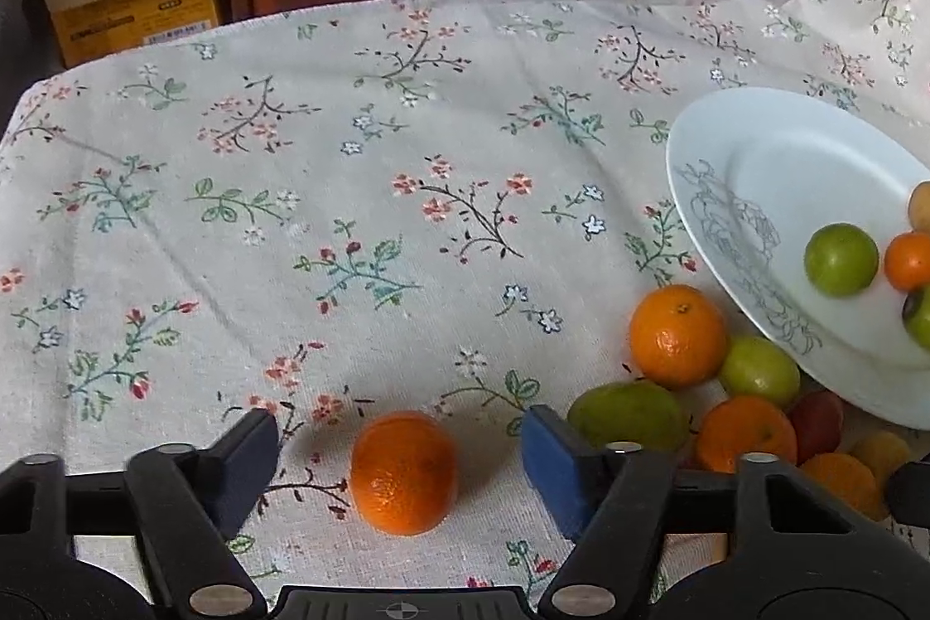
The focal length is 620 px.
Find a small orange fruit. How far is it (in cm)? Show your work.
Pixel: (404, 459)
Endpoints: (403, 411), (403, 535)
Span in pixels = 535 - 411 = 124 px
Real span ≈ 3.1 cm
Distance = focal length · real span / span in pixels = 620 · 3.1 / 124 = 15.5 cm
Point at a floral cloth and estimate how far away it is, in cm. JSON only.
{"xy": [330, 220], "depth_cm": 23.1}
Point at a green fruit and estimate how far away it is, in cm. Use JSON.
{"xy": [841, 261], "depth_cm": 19.3}
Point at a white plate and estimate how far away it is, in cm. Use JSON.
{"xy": [763, 167], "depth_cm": 25.8}
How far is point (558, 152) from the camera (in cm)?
25.6
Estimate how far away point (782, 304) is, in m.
0.198
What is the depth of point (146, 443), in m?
0.169
